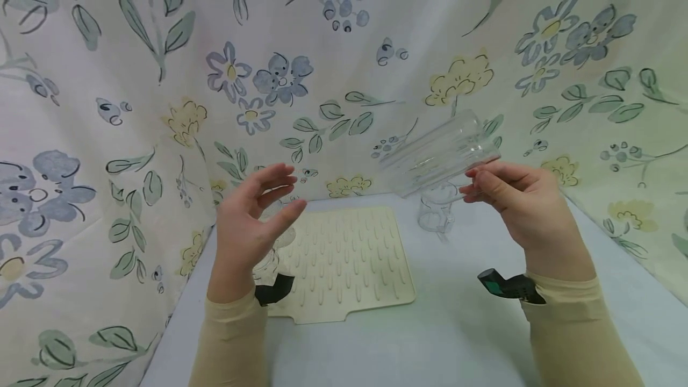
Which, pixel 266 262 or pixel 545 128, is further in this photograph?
pixel 545 128

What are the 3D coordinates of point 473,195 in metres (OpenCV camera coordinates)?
(0.173, 0.003, 0.339)

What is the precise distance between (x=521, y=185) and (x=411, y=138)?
1.026 feet

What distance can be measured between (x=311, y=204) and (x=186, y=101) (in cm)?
42.2

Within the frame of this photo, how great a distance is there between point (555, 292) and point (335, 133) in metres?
0.49

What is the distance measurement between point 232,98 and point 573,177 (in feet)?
2.85

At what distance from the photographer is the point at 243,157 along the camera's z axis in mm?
626

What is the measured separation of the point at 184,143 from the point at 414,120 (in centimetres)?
51.5

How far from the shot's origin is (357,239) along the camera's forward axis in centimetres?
64.7

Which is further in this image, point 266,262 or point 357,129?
point 357,129

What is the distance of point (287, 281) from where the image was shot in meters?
0.38

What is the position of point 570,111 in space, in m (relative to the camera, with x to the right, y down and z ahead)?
(0.535, -0.216, 0.596)

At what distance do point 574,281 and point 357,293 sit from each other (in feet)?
1.21

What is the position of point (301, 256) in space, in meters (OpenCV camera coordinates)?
(-0.108, 0.174, 0.625)

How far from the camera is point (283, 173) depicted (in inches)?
14.25

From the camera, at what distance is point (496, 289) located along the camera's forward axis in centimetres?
33.7

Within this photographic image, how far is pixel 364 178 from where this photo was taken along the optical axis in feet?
2.33

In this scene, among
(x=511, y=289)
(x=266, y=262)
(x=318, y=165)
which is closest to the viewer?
(x=511, y=289)

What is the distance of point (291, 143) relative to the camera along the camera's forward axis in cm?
61.5

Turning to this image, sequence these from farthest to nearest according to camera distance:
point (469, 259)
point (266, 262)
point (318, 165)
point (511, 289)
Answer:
point (318, 165) > point (469, 259) > point (266, 262) > point (511, 289)

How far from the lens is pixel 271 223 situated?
29.1 cm

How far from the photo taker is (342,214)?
2.377 ft
